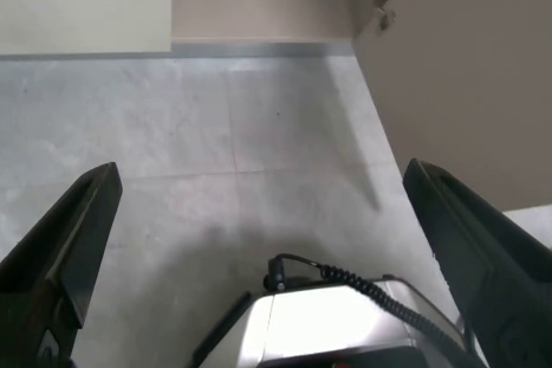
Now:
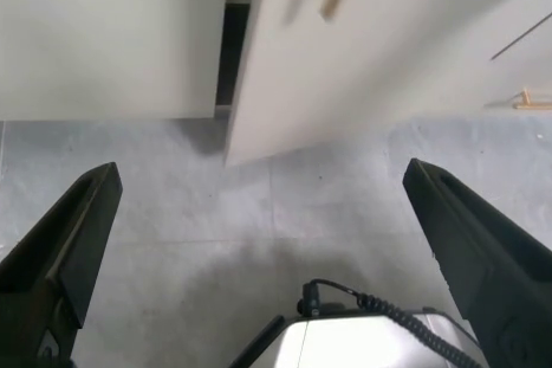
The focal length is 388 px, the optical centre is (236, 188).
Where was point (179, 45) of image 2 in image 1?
out of view
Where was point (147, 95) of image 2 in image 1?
[100, 21]
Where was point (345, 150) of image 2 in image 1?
[301, 88]
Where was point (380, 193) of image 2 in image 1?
[335, 127]
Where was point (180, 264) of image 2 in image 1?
[144, 200]
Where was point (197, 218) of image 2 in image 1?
[159, 155]
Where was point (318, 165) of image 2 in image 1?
[275, 101]
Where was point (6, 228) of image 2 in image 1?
out of view
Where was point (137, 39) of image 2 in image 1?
out of view
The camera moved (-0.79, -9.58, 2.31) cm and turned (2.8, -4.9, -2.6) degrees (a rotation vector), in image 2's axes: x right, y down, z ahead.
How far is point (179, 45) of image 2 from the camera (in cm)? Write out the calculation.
Same point in image 1: out of view, so can't triangulate
Estimated depth: about 50.6 cm
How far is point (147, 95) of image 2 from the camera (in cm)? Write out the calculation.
Same point in image 1: (100, 21)
Lens distortion: small
Without the rotation = (100, 21) rotated by (-2.8, 4.9, 2.6) degrees = (145, 42)
Parallax in y = 42 - 95 = -53 px
Pixels from centre = 42 - 188 = -146 px
Depth = (focal length * move down - pixels from centre * move ahead) / parallax = (388 * (-9.58) - (-146) * 2.31) / (-53) = (-3717.04 - (-337.26)) / (-53) = -3379.78 / (-53) = 63.8 cm
